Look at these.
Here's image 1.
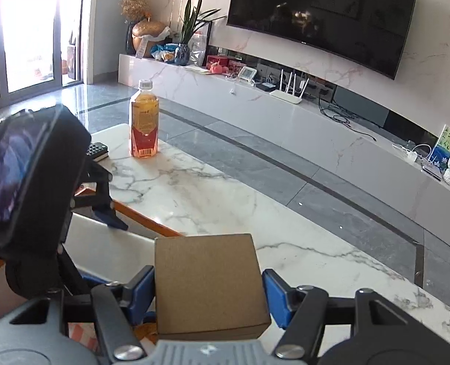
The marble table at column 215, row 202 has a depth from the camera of 550 millimetres.
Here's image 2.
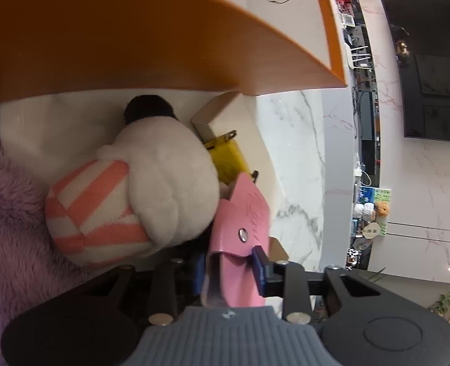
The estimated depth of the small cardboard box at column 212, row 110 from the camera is 210 millimetres.
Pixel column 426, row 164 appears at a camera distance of 1233 millimetres.
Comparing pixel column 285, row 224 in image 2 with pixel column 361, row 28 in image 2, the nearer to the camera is pixel column 285, row 224 in image 2.
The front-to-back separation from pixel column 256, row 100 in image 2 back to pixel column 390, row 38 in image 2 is 933 millimetres.
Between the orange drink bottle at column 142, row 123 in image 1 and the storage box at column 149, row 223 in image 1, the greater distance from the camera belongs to the orange drink bottle.
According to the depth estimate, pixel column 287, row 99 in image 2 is 392 millimetres from the camera.
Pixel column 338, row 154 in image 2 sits 1521 millimetres from the camera.
